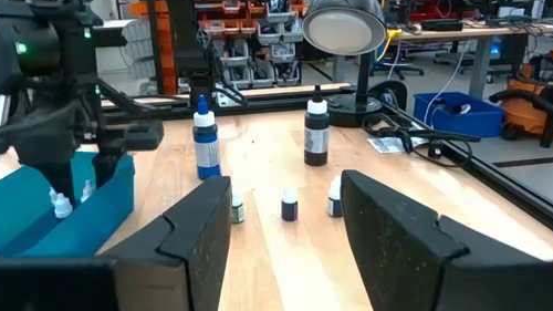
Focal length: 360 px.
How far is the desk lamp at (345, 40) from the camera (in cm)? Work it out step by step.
True span ≈ 11.2 cm
Edge pixels: (315, 47), (386, 31)
Span in the image = √((386 - 315)² + (47 - 31)²) = 73 px
Depth = focal length × true span / span in the image = 360 × 11.2 / 73 = 55.2 cm
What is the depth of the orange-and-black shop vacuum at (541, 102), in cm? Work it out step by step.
True span ≈ 55.9 cm
Edge pixels: (533, 57), (550, 143)
Span in the image = √((550 - 533)² + (143 - 57)²) = 88 px
Depth = focal length × true span / span in the image = 360 × 55.9 / 88 = 228.7 cm
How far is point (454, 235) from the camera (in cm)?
6.5
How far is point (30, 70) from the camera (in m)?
0.29
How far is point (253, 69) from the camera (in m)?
2.53
